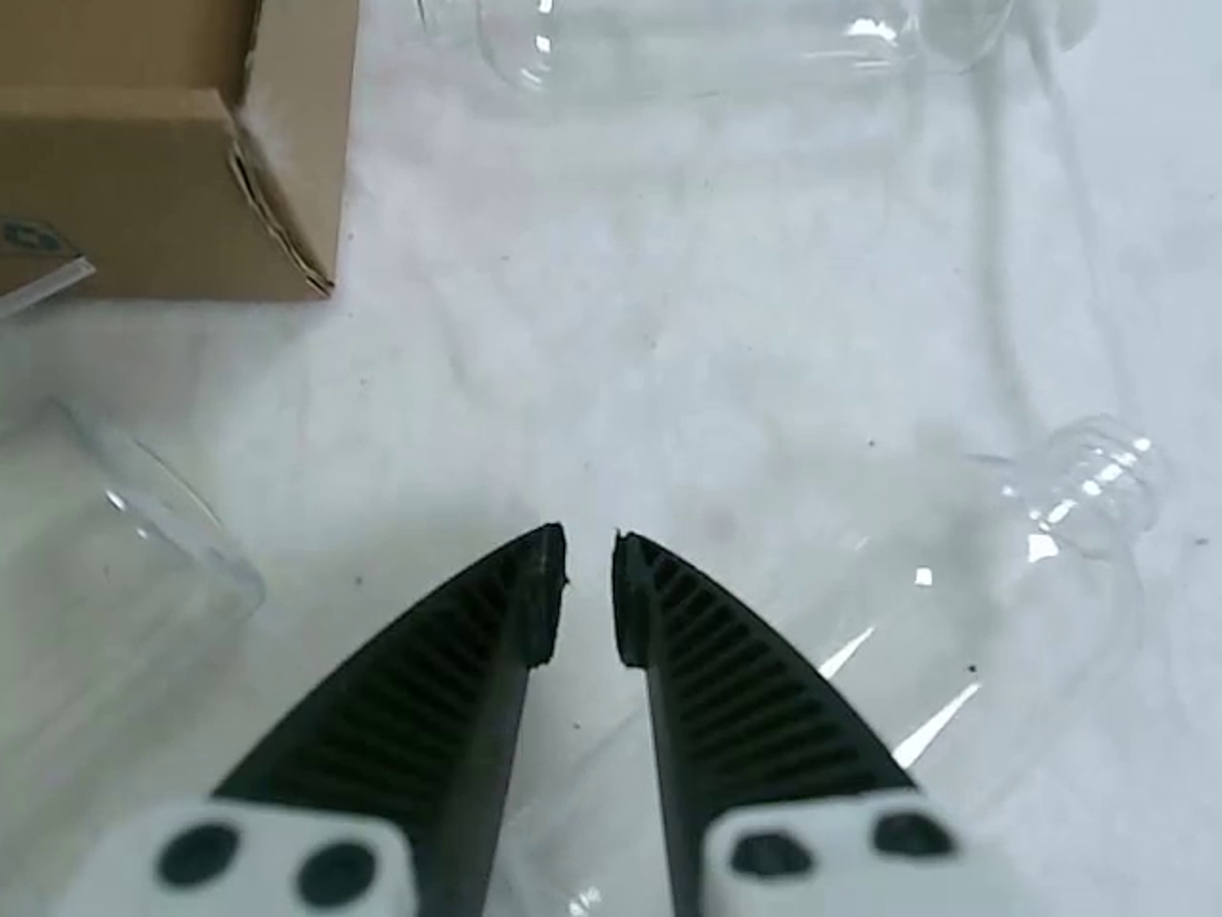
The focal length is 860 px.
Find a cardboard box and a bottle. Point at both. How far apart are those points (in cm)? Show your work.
Cardboard box: at (176, 128), depth: about 13.3 cm
Bottle: at (974, 625), depth: about 19.3 cm
Offset in the image plane: about 17.1 cm
Depth offset = 19.3 - 13.3 = 6.0 cm
Total distance = sqrt(offset in the image plane^2 + depth offset^2) = sqrt(17.1^2 + 6.0^2) = 18.1 cm
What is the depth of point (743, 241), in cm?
21.9
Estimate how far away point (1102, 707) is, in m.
0.188
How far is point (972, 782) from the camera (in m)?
0.182
